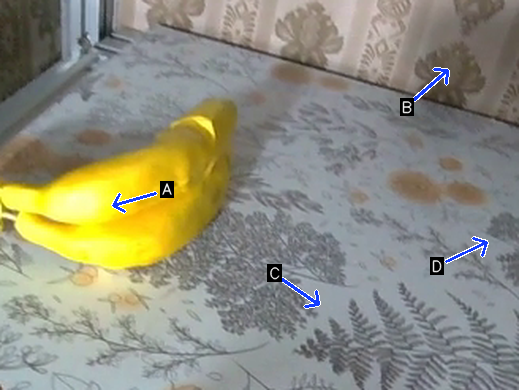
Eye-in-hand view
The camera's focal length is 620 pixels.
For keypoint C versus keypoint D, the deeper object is keypoint D.
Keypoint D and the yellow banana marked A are 25.5 centimeters apart.
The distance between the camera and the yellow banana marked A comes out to 31.3 centimeters.
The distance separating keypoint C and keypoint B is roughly 32.8 centimeters.
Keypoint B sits 57.9 centimeters from the camera.
